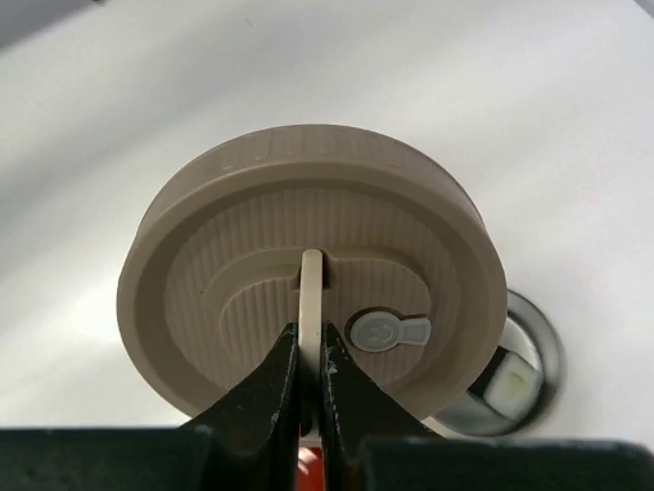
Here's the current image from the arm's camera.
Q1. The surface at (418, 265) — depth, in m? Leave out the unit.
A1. 0.147

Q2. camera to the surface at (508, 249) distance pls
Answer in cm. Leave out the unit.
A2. 41.6

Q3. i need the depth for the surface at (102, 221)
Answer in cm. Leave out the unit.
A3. 47.1

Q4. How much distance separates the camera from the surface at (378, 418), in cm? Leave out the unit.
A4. 8.0

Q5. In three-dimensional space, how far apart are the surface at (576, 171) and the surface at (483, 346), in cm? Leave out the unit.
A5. 33.6

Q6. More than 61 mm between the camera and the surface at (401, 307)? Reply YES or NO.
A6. YES

